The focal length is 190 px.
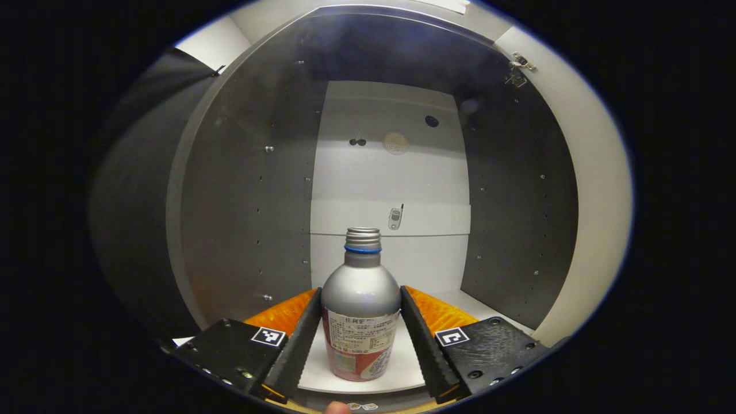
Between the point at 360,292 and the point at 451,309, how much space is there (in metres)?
0.061

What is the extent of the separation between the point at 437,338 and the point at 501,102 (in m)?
0.390

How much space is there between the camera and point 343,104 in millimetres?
353

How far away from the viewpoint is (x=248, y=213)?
130 millimetres

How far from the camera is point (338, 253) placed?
1.070ft

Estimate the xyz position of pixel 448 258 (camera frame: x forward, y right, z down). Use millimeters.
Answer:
(346, 171, 119)

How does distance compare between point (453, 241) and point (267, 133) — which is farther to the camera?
point (453, 241)

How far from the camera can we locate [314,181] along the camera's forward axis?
1.090 feet

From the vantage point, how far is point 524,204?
0.206 metres

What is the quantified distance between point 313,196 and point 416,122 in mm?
287

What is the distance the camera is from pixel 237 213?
11.5cm

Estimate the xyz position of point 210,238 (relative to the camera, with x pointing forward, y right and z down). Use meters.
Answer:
(0.083, -0.097, 0.021)

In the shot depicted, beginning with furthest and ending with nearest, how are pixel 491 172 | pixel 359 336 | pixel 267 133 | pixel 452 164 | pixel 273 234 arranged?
pixel 452 164 → pixel 491 172 → pixel 273 234 → pixel 267 133 → pixel 359 336

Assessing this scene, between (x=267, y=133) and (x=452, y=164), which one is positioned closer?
(x=267, y=133)

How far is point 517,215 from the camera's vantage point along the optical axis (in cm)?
22.1

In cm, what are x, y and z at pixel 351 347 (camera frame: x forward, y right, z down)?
(9.1, -1.0, 10.7)

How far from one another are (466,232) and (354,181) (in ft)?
0.853

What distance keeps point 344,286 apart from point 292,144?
20.9 centimetres

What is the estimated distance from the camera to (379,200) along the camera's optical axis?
34.0 centimetres

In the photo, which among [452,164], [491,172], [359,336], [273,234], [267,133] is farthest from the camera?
[452,164]

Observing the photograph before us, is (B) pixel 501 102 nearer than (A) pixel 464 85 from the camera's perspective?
Yes

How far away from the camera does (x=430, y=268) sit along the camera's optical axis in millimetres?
343

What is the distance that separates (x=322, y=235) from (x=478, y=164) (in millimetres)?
353
